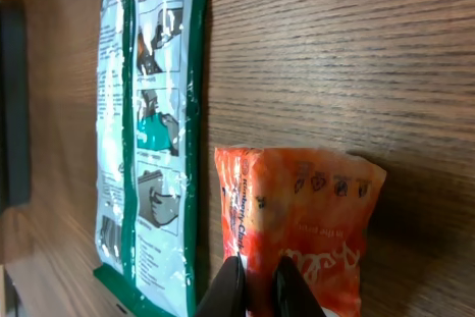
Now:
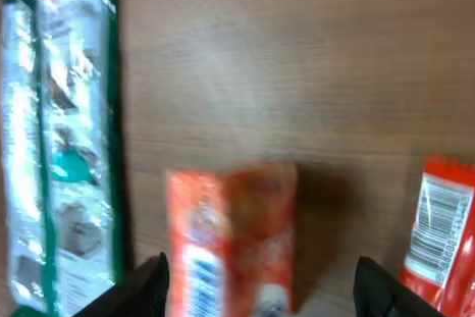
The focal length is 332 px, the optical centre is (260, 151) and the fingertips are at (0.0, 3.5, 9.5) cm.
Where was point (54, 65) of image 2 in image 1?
[146, 28]
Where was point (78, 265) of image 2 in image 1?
[153, 234]
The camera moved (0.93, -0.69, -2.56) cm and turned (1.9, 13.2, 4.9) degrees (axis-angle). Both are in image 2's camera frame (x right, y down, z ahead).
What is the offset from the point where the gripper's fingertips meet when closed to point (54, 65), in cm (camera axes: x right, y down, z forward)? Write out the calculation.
In image 1: (146, 28)
Lens distortion: small
Corrected for the turn = (146, 28) rotated by (-1.9, -13.2, -4.9) degrees = (42, 41)
Parallax in y = 41 - 65 = -24 px
Pixels from centre = 41 - 151 = -110 px
Depth = (focal length * move down - pixels from centre * move ahead) / parallax = (332 * (-0.69) - (-110) * (-2.56)) / (-24) = (-229.08 - 281.6) / (-24) = -510.68 / (-24) = 21.3 cm
Right of the camera: about -13.4 cm
Down from the camera: about -5.5 cm
From the fingertips = (right, down, depth) - fingertips = (-13.4, -5.5, 21.3) - (0.0, 3.5, 9.5) = (-13.4, -9.0, 11.8) cm
Between the fingers? no
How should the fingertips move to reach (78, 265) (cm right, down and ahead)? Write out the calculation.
In image 1: (153, 234)
Lens distortion: small, but the point shifts too little to triangulate reliably
Depth by eye: about 21.4 cm
Right of the camera: about -11.9 cm
Down from the camera: about 7.5 cm
From the fingertips = (right, down, depth) - fingertips = (-11.9, 7.5, 21.4) - (0.0, 3.5, 9.5) = (-11.9, 4.0, 11.9) cm
Between the fingers? no
